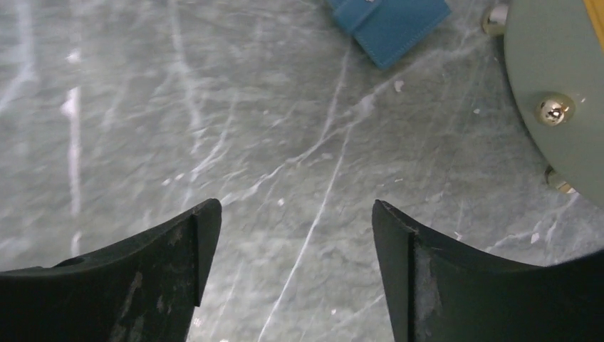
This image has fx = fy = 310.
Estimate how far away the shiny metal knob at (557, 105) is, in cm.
20.1
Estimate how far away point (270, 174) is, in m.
0.258
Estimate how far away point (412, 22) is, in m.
0.248
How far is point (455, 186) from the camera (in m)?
0.278
